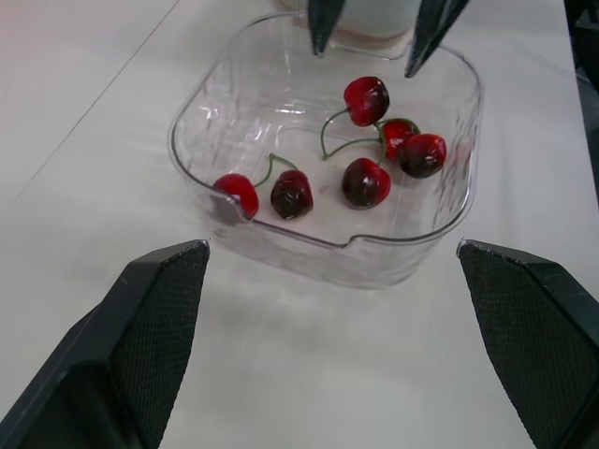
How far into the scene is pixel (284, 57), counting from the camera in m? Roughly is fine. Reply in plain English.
Roughly 0.27 metres.
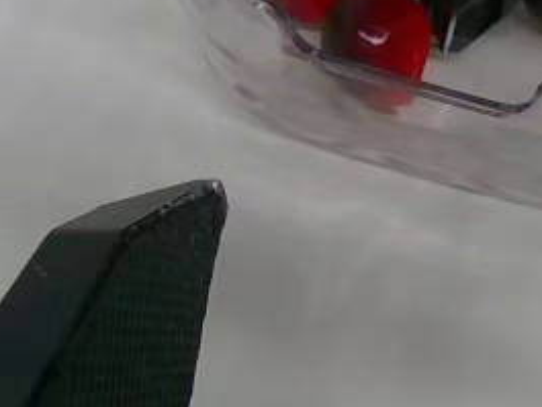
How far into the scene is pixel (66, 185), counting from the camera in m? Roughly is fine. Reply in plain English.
Roughly 0.23 metres.
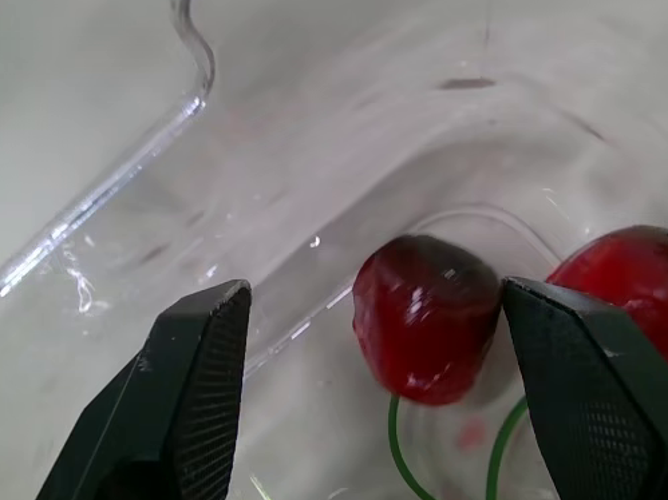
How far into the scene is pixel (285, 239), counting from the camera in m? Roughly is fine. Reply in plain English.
Roughly 0.13 metres.
